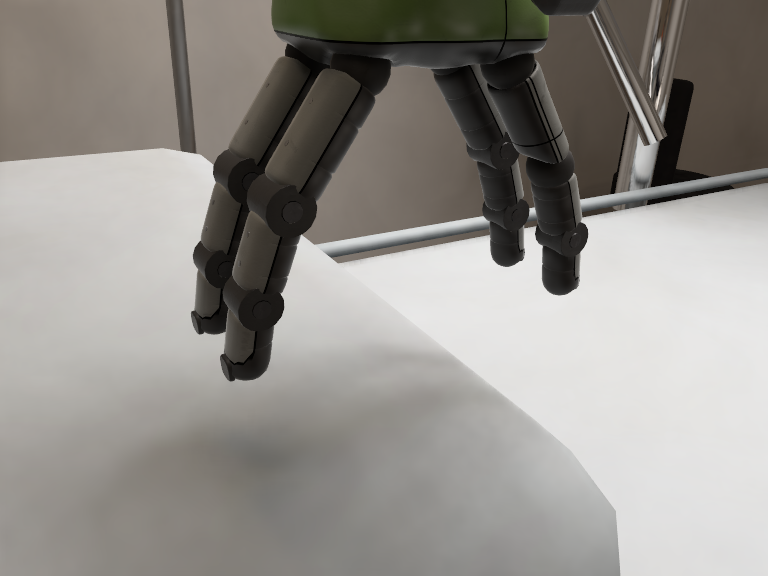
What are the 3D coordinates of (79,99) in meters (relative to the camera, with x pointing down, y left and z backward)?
(-0.496, 0.801, -1.716)

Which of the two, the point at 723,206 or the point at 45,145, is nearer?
the point at 723,206

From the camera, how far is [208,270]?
23.8cm

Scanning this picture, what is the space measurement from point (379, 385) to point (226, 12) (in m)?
1.775

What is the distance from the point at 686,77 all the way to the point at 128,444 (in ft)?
10.302

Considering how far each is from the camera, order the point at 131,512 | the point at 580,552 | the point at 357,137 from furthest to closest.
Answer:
the point at 357,137, the point at 580,552, the point at 131,512

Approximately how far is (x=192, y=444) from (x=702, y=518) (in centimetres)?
45.1

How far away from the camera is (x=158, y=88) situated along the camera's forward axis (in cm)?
180.3

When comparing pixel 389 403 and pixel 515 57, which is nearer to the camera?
pixel 515 57

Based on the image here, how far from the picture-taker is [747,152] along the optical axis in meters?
3.317

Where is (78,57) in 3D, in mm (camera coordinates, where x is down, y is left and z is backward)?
(-593, 786, -1678)

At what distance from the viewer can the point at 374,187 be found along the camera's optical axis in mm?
2278

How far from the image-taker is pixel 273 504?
0.230 meters

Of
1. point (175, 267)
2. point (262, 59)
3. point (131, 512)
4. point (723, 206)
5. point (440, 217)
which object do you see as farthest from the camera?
point (440, 217)

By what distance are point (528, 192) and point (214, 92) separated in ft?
4.393

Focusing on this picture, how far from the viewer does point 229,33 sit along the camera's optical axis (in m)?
1.841

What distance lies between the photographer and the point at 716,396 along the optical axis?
69.2 centimetres

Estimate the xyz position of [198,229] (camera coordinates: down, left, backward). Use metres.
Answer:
(-0.042, 0.135, -0.474)

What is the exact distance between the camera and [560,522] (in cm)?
25.3

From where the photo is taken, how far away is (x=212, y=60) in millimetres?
1846

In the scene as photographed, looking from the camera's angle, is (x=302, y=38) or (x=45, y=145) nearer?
(x=302, y=38)

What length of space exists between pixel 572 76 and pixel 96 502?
2616 mm

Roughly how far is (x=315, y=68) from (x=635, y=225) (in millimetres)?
1077
